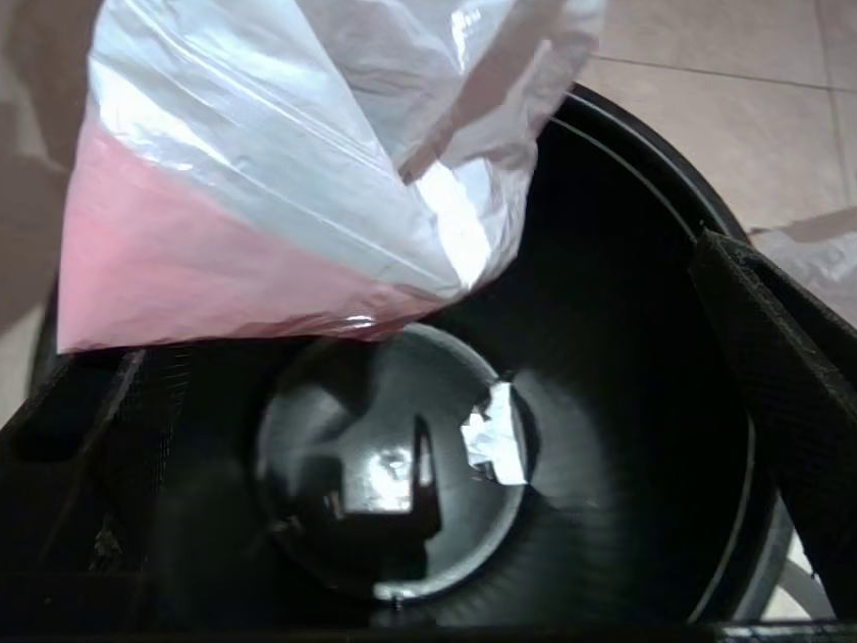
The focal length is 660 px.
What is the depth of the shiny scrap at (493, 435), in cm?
46.1
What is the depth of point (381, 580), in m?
0.427
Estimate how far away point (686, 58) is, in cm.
57.9
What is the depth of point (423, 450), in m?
0.455
